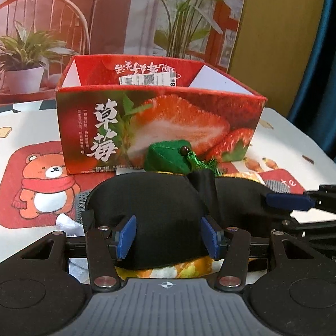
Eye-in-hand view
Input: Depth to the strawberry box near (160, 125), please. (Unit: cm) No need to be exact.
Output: 27 cm, roughly.
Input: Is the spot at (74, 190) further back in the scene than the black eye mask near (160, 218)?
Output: Yes.
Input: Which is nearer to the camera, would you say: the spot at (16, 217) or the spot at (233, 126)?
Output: The spot at (16, 217) is closer.
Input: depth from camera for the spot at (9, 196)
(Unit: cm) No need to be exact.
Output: The spot at (9, 196) sits about 23 cm away.
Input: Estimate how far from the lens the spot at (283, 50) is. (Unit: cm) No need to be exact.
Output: It's about 60 cm away.
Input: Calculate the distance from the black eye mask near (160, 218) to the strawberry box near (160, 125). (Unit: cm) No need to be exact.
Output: Around 16 cm.
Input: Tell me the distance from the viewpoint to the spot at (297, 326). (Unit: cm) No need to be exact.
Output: Roughly 3 cm.
